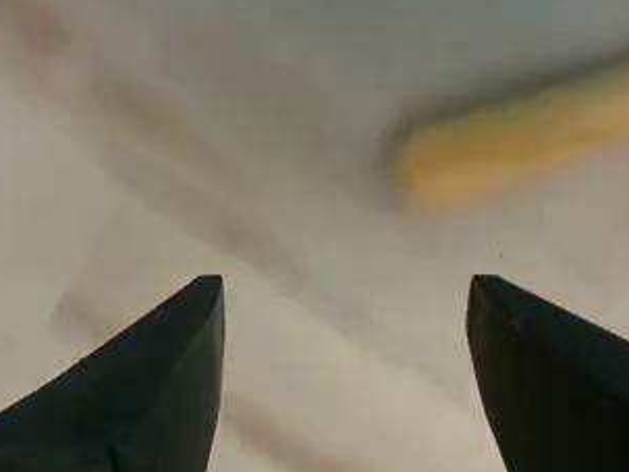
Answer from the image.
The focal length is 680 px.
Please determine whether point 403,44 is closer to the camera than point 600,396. no
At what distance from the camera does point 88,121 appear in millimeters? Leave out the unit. 157
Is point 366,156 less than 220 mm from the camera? yes
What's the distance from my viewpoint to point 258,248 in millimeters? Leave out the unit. 166
